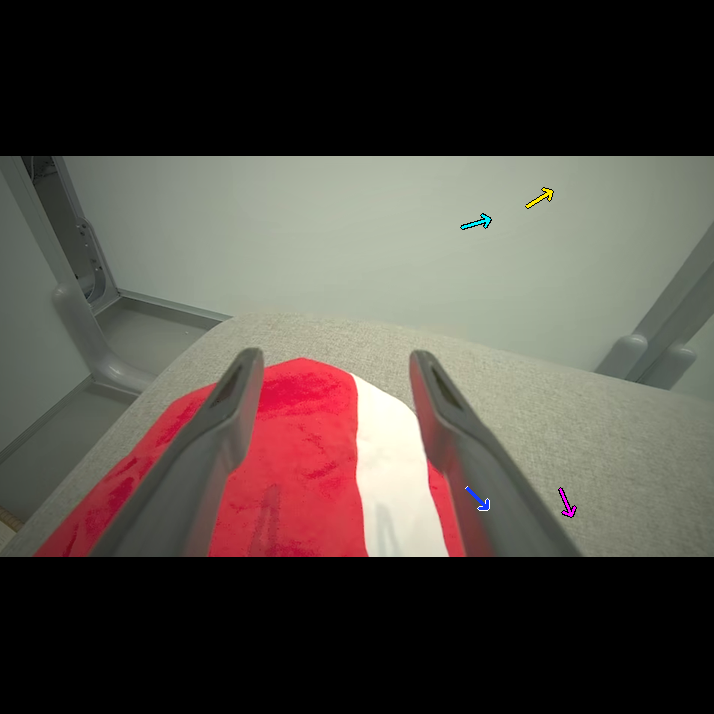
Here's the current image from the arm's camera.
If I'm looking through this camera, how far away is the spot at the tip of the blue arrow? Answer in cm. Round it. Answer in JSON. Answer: {"value_cm": 7}
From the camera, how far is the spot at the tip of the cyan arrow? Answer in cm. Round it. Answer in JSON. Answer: {"value_cm": 50}
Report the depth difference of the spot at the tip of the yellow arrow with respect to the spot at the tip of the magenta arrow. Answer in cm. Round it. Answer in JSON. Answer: {"value_cm": 26}
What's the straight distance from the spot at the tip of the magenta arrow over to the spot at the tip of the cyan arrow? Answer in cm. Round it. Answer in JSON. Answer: {"value_cm": 40}
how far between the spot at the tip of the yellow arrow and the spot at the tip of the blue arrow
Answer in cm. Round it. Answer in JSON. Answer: {"value_cm": 50}
